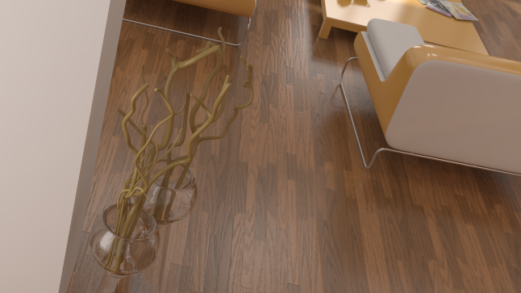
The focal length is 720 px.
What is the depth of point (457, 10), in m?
4.759
